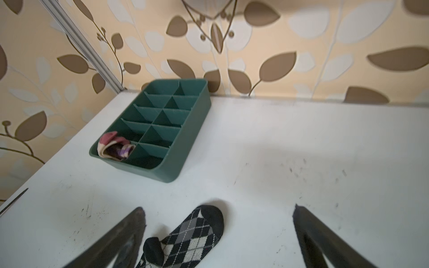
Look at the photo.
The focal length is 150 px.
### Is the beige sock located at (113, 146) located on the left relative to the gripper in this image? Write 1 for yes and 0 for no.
1

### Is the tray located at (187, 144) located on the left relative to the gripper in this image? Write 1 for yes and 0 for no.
1

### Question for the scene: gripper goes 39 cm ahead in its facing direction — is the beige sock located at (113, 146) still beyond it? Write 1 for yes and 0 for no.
0

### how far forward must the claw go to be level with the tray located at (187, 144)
27.9 cm or so.

